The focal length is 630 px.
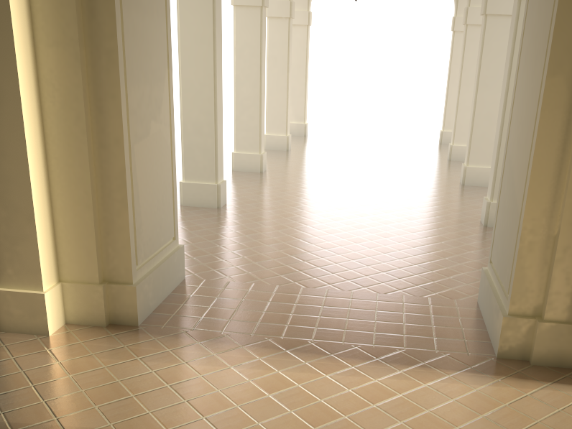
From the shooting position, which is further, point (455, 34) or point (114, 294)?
point (455, 34)

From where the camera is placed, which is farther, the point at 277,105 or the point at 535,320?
the point at 277,105

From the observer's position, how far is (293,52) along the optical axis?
21.9 metres

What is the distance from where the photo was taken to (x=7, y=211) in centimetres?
580

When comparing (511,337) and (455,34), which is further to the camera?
(455,34)

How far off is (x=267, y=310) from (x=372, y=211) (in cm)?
518

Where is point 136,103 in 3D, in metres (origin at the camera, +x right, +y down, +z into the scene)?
(-1.40, -1.02, 6.16)

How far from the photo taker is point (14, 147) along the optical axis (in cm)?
565

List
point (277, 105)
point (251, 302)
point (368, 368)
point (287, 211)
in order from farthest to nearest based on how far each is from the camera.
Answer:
point (277, 105)
point (287, 211)
point (251, 302)
point (368, 368)

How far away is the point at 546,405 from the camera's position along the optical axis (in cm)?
488

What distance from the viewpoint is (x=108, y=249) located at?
617 centimetres

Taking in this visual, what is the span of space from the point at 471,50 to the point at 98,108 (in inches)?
539

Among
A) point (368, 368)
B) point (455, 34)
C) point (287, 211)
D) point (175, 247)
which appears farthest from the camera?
point (455, 34)

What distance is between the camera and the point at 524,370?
5.49 metres

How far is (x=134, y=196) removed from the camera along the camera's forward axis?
20.2 feet

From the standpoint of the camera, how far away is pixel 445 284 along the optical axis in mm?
7716

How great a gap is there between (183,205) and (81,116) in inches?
224

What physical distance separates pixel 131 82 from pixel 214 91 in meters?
5.03

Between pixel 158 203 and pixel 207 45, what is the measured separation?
475 cm

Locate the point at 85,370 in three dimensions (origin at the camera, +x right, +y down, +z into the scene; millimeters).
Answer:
(-1714, 1330, 5329)

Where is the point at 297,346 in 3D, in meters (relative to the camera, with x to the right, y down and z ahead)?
(0.10, 1.25, 5.87)

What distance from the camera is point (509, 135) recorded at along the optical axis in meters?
6.57

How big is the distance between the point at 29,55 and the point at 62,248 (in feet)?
5.69
